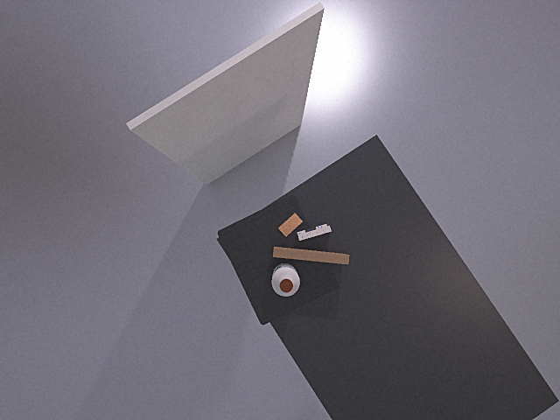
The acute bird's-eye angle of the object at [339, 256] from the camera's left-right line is 6°.
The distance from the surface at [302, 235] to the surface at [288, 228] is 50 millimeters.
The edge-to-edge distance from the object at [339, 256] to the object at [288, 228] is 31 millimeters.
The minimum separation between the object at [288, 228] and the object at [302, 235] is 11 millimeters.
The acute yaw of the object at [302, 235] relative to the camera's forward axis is 72°.
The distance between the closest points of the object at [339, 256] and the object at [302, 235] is 24 millimeters.
